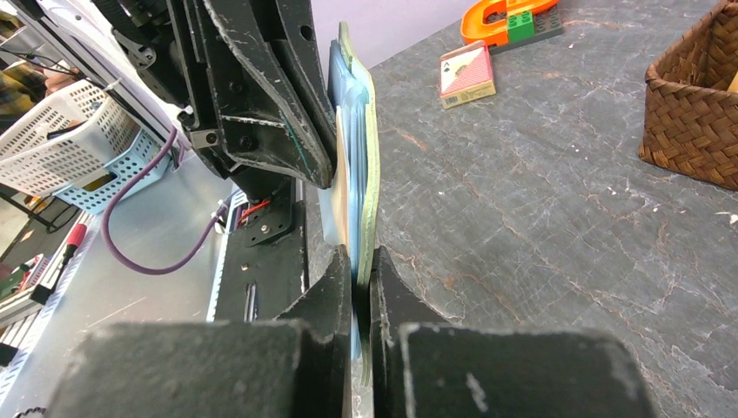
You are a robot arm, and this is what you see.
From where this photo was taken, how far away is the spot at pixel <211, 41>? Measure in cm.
Approx. 18.4 centimetres.
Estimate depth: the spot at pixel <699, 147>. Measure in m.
Approx. 0.261 metres.
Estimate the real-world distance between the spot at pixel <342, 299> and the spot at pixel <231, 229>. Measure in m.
Approx. 0.466 metres.
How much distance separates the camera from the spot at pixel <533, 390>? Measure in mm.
Approx. 30 millimetres.
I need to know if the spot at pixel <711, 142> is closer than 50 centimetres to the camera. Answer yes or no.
Yes.
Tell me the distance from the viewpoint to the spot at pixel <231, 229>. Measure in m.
Approx. 0.521 metres.
